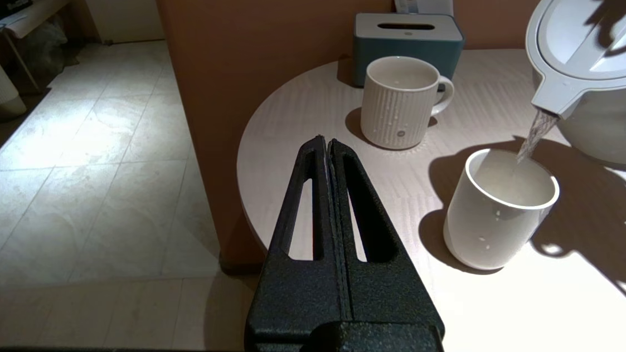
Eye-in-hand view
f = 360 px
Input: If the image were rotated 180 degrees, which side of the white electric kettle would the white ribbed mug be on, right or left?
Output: right
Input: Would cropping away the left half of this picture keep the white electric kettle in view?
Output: yes
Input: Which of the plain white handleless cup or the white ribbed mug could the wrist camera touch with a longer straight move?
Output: the white ribbed mug
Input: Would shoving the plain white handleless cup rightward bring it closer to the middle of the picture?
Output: no
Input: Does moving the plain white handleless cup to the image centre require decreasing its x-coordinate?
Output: yes
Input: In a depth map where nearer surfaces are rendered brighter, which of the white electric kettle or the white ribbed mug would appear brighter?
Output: the white electric kettle
